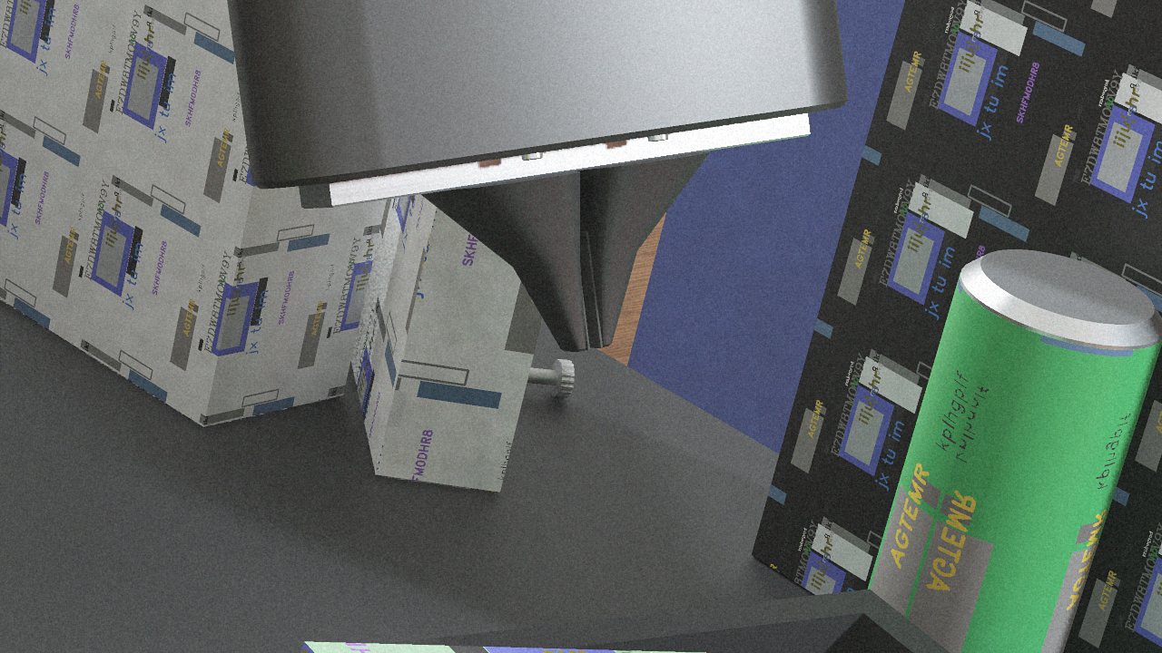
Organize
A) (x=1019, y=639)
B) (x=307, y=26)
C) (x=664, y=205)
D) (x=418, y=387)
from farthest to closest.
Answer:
(x=418, y=387)
(x=1019, y=639)
(x=664, y=205)
(x=307, y=26)

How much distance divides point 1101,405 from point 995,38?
0.117 meters

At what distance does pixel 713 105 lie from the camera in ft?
2.579

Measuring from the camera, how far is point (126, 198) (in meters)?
0.970

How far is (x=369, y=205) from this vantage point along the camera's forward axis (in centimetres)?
97.7

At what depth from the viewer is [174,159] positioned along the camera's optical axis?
0.954 m

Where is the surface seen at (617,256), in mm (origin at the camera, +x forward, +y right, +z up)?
(789, 9, 17)

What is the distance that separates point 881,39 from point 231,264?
63.57 inches

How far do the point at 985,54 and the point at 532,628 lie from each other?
24.3 cm

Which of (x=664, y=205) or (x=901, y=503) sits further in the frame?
(x=901, y=503)

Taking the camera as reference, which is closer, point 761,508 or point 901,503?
point 901,503

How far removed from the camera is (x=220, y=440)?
0.959 m

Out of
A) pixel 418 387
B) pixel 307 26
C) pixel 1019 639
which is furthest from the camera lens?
pixel 418 387

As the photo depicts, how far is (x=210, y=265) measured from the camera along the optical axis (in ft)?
3.120

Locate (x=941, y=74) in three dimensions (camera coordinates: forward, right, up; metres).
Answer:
(0.900, 0.097, 0.068)

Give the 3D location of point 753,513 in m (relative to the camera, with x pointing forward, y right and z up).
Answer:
(0.997, 0.051, -0.056)

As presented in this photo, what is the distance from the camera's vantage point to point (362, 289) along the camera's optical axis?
3.253 feet

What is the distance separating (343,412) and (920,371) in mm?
183

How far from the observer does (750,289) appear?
2.632 metres

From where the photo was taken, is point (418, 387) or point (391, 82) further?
point (418, 387)

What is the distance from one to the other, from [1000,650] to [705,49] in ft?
0.581

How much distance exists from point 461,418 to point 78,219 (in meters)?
0.131

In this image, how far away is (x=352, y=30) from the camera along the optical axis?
74.1 centimetres
